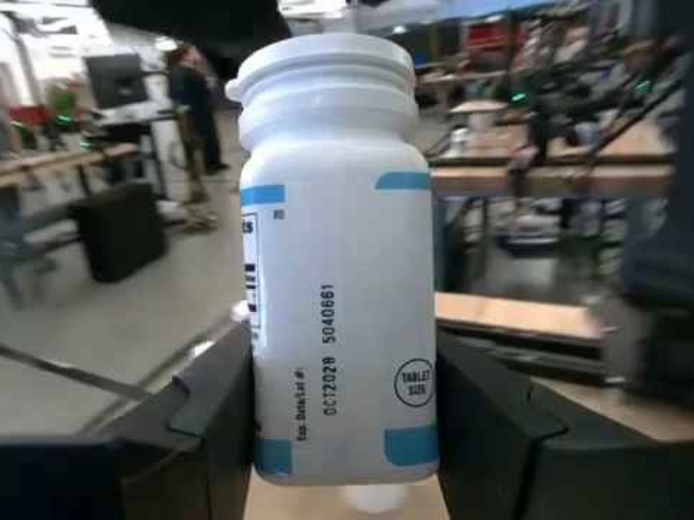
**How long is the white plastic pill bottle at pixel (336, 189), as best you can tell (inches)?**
I'd put the white plastic pill bottle at pixel (336, 189) at 3.2 inches.

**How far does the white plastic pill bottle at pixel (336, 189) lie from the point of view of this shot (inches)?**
About 3.2 inches from the camera.

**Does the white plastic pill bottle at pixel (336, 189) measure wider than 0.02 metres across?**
yes

